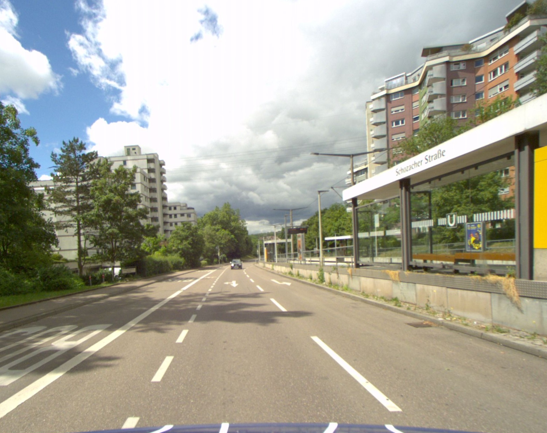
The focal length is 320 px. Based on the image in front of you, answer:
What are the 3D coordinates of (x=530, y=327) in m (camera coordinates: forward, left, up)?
(5.69, -4.09, -1.85)

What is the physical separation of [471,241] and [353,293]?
14.1 m

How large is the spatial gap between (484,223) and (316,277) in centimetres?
1194

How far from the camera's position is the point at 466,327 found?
6840mm

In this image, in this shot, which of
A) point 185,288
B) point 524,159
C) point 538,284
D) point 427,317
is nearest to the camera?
point 538,284

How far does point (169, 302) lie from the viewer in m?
11.9

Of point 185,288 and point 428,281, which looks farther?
point 185,288

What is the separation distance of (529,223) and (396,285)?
163 inches

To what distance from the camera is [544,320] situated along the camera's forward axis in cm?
547

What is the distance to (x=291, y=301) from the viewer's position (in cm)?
1169

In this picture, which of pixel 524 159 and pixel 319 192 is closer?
pixel 524 159

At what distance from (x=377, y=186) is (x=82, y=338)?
936 centimetres

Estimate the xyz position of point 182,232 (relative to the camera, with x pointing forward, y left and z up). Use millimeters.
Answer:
(48689, 14659, -2479)

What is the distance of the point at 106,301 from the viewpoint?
41.5ft

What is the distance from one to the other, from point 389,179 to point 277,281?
12468 millimetres

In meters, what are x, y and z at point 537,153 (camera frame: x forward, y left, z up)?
(7.10, -4.84, 1.08)

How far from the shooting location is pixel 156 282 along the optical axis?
22.3m

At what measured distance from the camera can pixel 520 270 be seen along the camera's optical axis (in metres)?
5.96

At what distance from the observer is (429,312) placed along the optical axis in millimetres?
8216

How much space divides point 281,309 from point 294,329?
2.76 m

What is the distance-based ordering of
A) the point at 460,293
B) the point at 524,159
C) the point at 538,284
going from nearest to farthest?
the point at 538,284 < the point at 524,159 < the point at 460,293

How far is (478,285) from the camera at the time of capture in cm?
685

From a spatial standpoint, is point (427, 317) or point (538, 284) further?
point (427, 317)
